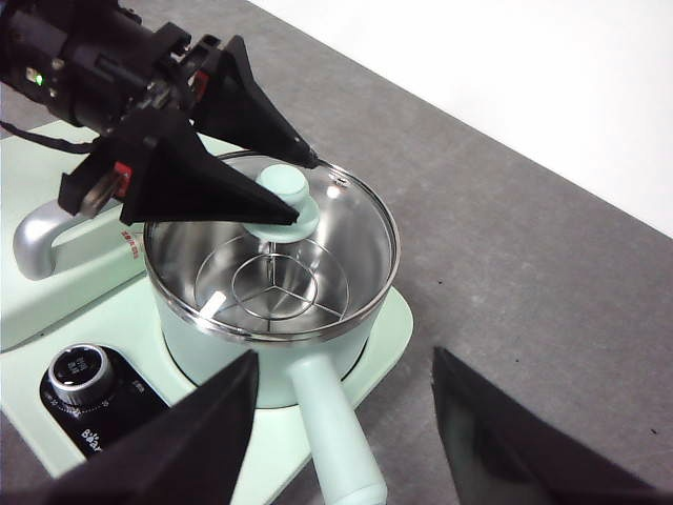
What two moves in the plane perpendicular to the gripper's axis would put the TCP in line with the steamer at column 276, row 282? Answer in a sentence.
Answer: Shift 5.0 cm to the left and 7.3 cm down.
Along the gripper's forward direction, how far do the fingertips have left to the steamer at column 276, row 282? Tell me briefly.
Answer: 20.6 cm forward.
